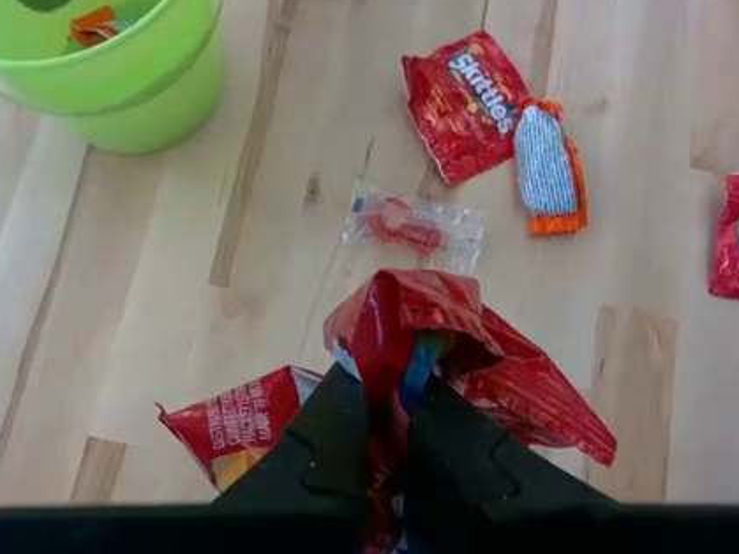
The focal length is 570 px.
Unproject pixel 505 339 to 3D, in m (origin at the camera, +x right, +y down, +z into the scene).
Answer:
(0.026, 0.012, 0.112)

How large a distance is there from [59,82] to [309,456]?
23.6cm

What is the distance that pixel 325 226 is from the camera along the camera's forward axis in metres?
0.335

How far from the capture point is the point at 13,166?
1.110ft

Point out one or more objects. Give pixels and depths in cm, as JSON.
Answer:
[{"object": "red candy packet", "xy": [466, 344], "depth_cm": 10.5}]

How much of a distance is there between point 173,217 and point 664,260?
284 mm

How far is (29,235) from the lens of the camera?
328 mm

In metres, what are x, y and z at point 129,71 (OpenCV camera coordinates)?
(-0.107, -0.092, 0.249)

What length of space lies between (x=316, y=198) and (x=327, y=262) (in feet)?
0.130

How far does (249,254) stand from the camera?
0.330m

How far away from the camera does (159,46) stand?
0.817 ft

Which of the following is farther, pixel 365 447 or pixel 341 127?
pixel 341 127

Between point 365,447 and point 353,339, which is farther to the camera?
point 353,339

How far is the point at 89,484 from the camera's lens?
29.5 centimetres

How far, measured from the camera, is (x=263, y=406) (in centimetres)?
11.0

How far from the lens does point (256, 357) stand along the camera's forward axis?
0.315 meters

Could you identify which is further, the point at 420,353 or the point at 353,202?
the point at 353,202

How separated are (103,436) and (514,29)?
0.348 meters
